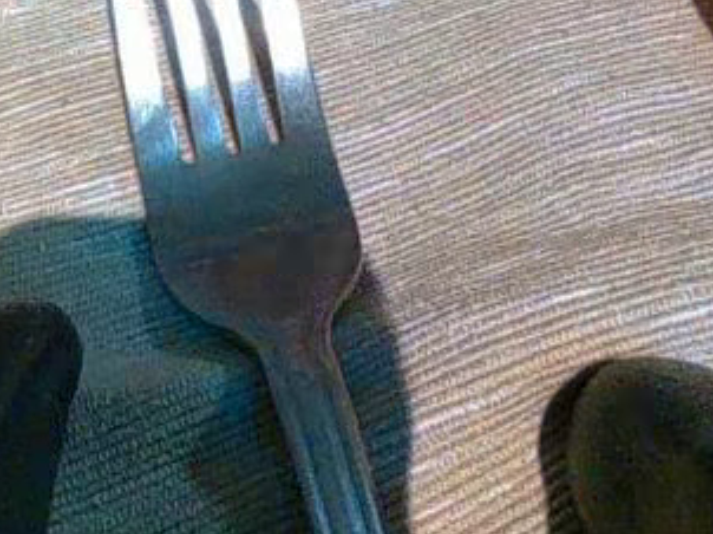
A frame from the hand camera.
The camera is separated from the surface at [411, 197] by 12.5 centimetres.
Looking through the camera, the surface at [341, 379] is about 10.4 centimetres away.
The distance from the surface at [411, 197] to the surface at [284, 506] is 4.5 centimetres.
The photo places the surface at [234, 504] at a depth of 10.0 centimetres.
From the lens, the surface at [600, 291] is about 11.4 centimetres away.
